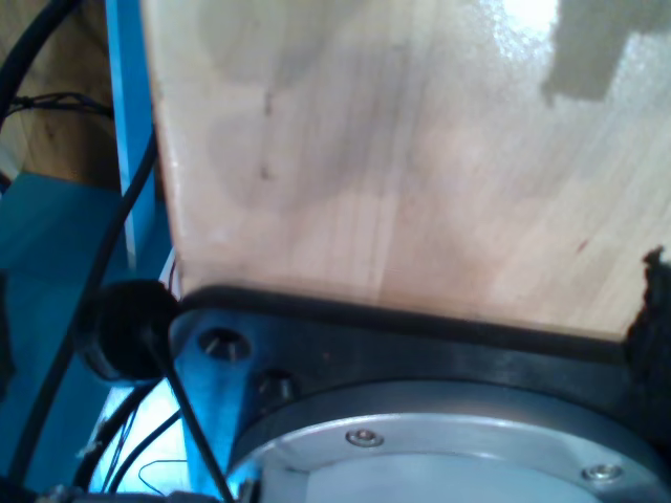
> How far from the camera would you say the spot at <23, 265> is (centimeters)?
About 129.1 cm.
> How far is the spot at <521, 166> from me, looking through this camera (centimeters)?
About 11.0 cm.
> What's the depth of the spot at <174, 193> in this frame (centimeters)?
About 12.2 cm.
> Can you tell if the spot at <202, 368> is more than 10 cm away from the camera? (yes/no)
Yes.
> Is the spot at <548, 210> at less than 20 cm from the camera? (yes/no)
Yes.
